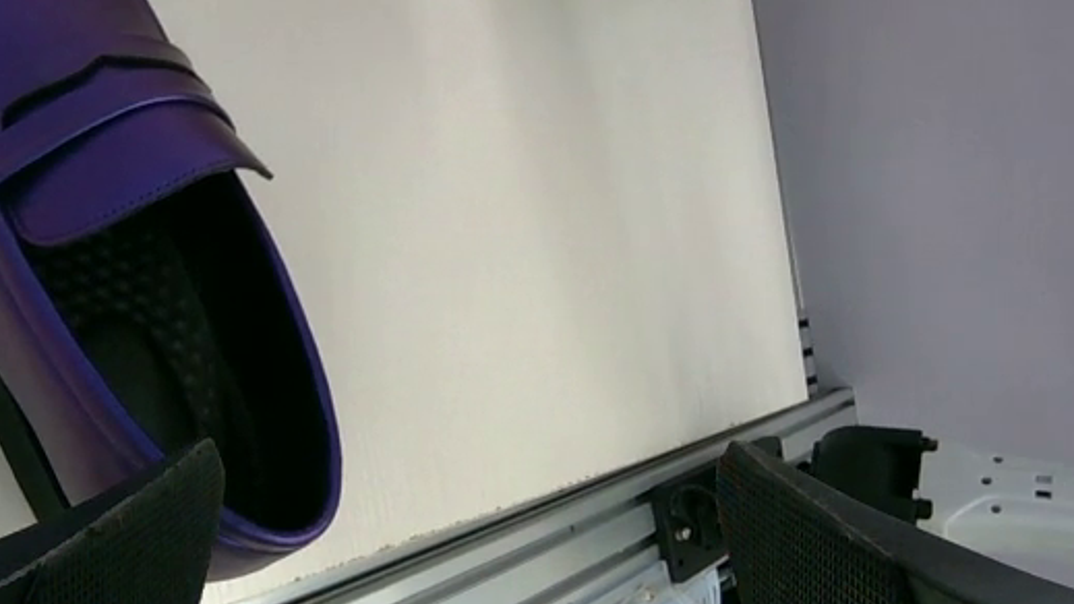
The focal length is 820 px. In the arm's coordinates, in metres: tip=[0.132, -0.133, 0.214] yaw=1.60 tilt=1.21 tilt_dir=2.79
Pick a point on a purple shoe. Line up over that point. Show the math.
Purple shoe: at (21, 131)
Where the gripper would land: (62, 481)
Error right in the image ≈ -0.044 m
Error up in the image ≈ 0.095 m
Image right, in the arm's axes = (cos(yaw), sin(yaw)) = (cos(1.60), sin(1.60)) = (-0.029, 1.000)
Image up, in the arm's axes = (-sin(yaw), cos(yaw)) = (-1.000, -0.029)
Move = error right × image right + error up × image up = -0.044 × (-0.029, 1.000) + 0.095 × (-1.000, -0.029) = (-0.094, -0.047) m
New position = tip + move = (0.132, -0.133) + (-0.094, -0.047) = (0.038, -0.180) m
Length of the move = √((-0.094)² + (-0.047)²) = 0.105 m
Lined up already (within 0.02 m)? 0.105 ≥ 0.02, so no
